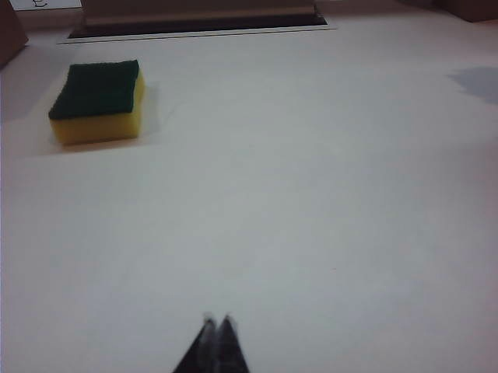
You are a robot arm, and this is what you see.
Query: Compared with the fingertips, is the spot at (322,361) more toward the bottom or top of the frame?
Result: bottom
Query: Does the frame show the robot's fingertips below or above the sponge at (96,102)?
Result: below
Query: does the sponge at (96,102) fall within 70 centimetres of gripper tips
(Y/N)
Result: Y
